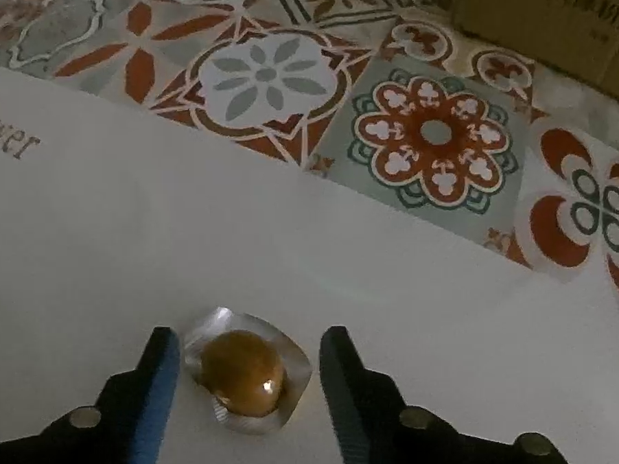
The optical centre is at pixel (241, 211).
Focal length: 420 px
**Question:** How is the small golden snack positioned relative to the camera? Give its x, y, z in meters, where the axes are x right, y down, z forward.
**Answer:** (-0.002, 0.042, 0.121)

